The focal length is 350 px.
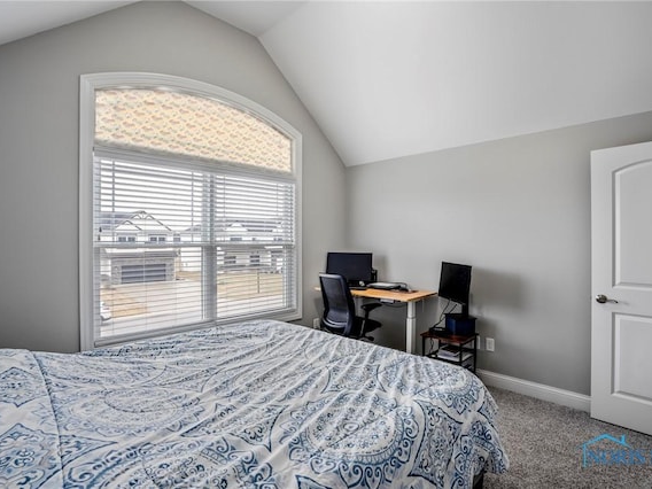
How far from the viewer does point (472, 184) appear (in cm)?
320

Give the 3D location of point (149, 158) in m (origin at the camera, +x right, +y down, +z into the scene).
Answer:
(-1.35, -0.66, 2.71)

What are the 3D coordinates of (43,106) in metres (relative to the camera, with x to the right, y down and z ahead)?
(-1.79, -0.88, 2.25)

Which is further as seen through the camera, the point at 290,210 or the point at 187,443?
the point at 290,210

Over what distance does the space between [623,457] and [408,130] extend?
2.96 m

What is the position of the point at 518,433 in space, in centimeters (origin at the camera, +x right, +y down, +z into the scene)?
(131, 128, 230)

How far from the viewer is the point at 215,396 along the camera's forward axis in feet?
4.56

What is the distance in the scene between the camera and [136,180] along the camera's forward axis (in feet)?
8.77

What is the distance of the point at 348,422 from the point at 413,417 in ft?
0.74

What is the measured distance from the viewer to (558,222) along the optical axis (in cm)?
270

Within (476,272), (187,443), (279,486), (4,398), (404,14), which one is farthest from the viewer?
(476,272)

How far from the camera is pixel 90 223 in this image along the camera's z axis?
242 cm

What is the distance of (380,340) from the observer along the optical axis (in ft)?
13.1

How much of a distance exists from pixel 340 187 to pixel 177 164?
193 cm

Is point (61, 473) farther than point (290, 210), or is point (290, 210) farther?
point (290, 210)

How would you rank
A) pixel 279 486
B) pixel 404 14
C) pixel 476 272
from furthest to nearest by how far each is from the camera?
pixel 476 272 → pixel 404 14 → pixel 279 486

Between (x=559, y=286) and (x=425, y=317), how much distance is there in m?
1.28

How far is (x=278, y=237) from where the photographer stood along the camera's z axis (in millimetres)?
3635

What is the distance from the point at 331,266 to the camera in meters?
3.88

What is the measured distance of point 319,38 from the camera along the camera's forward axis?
3072mm

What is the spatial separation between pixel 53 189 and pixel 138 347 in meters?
1.20

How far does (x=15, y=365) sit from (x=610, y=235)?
3.46 meters

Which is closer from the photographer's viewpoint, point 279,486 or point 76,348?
point 279,486
